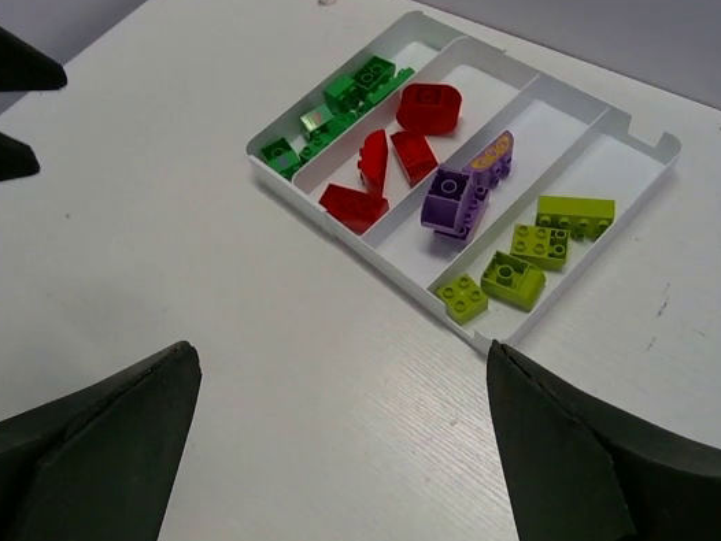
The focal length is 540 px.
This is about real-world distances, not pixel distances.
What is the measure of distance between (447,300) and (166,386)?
35.0 cm

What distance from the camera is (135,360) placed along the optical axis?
507mm

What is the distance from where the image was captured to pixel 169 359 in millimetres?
128

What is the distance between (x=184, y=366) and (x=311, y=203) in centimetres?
38.4

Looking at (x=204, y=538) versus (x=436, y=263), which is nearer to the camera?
(x=204, y=538)

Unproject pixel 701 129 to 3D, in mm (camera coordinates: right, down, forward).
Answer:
(333, -138, 523)

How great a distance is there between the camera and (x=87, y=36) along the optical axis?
828 mm

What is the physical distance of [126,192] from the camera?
24.65 inches

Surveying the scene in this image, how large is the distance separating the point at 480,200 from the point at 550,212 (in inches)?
2.56

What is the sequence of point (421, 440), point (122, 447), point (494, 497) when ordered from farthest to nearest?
point (421, 440) → point (494, 497) → point (122, 447)

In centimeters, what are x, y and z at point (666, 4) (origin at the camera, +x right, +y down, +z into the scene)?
(28.1, -24.4, 49.7)

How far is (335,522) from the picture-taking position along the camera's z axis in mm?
400

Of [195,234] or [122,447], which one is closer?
[122,447]

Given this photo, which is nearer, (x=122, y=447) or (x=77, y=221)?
(x=122, y=447)

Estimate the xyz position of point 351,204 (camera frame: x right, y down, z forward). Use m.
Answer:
(-0.009, -0.063, 0.522)

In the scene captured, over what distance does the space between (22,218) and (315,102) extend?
0.375 metres

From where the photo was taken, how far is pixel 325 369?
46.6cm

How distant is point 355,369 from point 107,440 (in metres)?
0.371

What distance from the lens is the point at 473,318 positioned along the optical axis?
1.516ft

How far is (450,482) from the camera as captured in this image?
399mm

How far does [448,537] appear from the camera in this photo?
38.0 centimetres

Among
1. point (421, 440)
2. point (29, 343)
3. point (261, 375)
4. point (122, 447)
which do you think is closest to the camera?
point (122, 447)

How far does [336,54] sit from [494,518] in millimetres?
557
